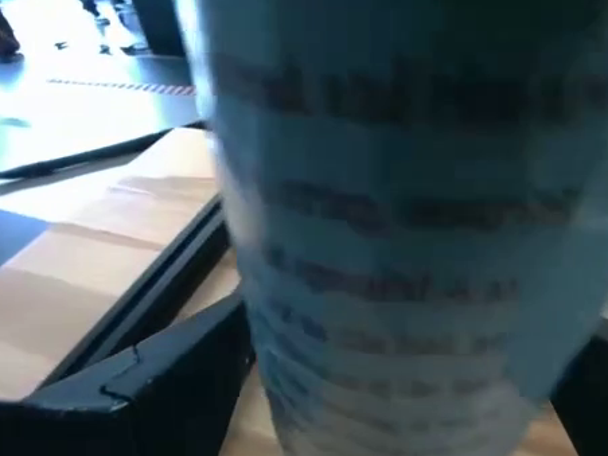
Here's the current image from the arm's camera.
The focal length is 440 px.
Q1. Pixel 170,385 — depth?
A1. ~6.9 centimetres

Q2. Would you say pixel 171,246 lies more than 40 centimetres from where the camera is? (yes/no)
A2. no

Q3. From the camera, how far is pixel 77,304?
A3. ~25.7 centimetres

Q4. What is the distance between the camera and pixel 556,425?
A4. ~16.2 centimetres

